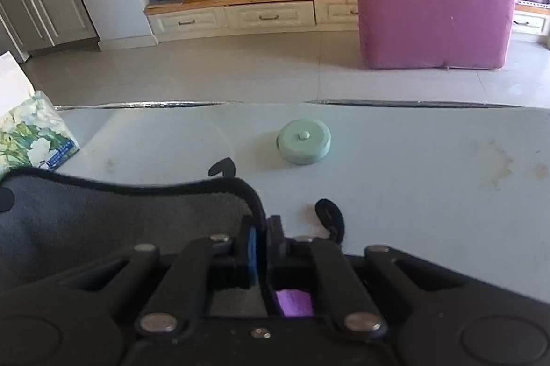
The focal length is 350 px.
Guess how far the small round green case is from the lens. Give it in inches. Answer in JSON.
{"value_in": 12.8}
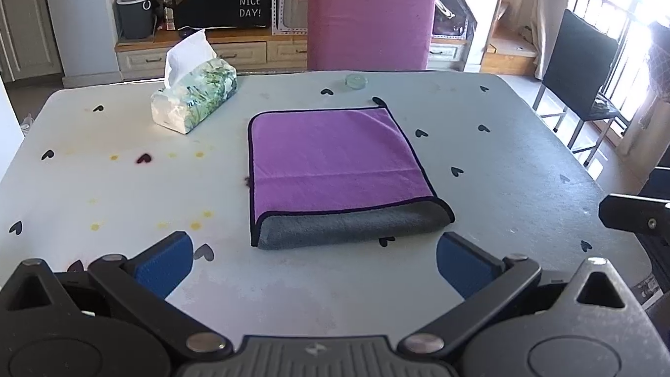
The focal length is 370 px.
Guess how far the black chair at <581, 75> is from the lens. Give it in inches. Answer in JSON.
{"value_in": 58.9}
